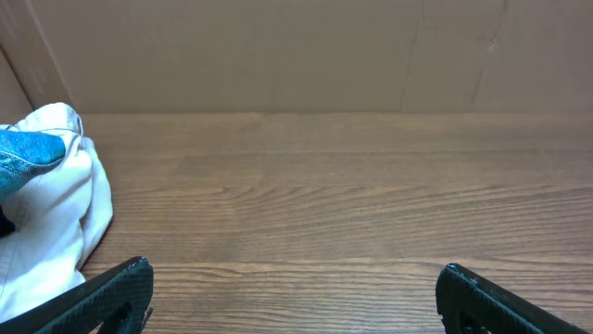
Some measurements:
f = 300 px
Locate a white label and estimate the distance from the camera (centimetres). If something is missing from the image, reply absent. absent
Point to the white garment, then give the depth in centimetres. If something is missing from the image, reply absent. (56, 213), 29 centimeters
